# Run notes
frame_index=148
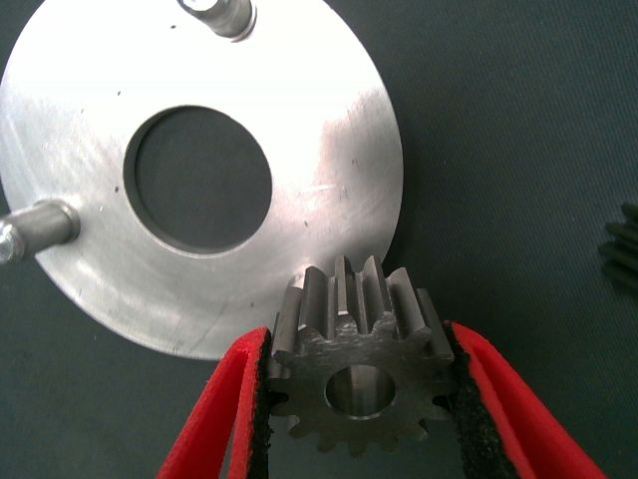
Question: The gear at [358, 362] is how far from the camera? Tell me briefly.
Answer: Estimated at 0.078 metres.

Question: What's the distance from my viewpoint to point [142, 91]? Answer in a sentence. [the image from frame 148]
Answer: It's 0.113 metres away.

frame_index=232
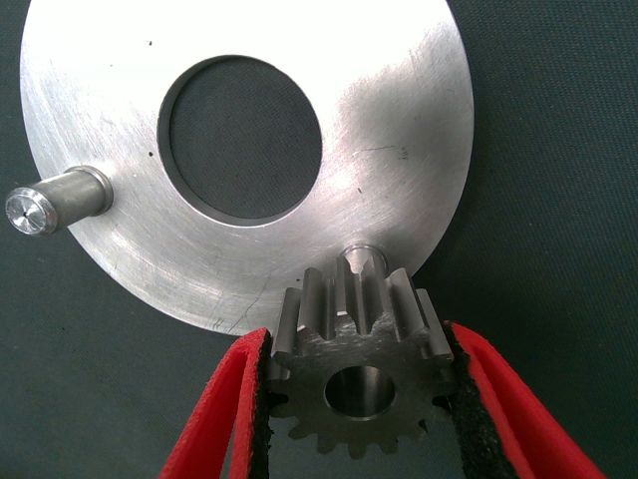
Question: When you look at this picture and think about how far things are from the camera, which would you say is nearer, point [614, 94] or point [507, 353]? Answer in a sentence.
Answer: Point [614, 94] is nearer the lens.

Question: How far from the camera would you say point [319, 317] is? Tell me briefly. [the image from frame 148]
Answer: About 0.080 metres.

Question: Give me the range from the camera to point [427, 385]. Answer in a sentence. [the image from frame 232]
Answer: The depth is 0.079 metres.

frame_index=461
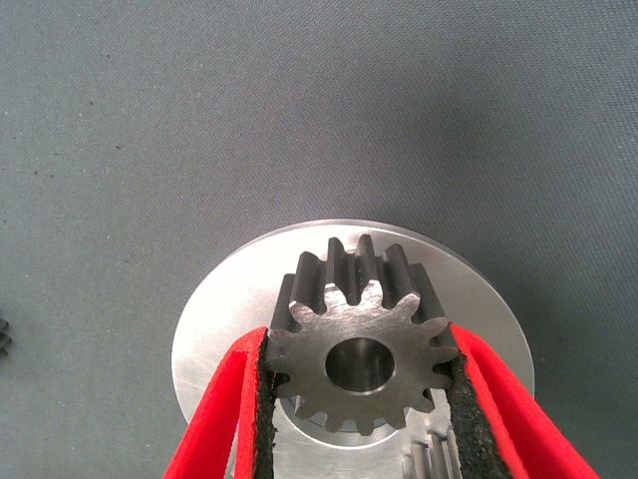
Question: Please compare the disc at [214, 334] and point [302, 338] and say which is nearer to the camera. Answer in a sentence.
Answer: Pretty sure it's point [302, 338].

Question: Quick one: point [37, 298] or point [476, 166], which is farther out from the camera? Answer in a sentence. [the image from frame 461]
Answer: Point [37, 298] is deeper.

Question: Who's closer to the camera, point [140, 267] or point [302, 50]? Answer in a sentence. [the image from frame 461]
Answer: Point [302, 50] is closer to the camera.

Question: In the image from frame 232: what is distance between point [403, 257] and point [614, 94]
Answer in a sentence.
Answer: The distance is about 0.072 metres.

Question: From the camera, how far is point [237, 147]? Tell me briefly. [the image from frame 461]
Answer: Roughly 0.124 metres.

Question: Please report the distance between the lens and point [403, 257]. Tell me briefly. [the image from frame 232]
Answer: Looks like 0.118 metres.

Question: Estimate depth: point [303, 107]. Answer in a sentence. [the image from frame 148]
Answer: It's 0.113 metres away.

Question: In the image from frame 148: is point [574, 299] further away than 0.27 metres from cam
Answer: no

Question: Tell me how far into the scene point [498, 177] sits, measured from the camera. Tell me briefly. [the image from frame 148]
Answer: Around 0.124 metres.

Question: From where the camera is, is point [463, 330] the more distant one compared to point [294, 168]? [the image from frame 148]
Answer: no

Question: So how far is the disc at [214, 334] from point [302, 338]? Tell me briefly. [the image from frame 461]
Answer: Straight line: 0.075 metres.

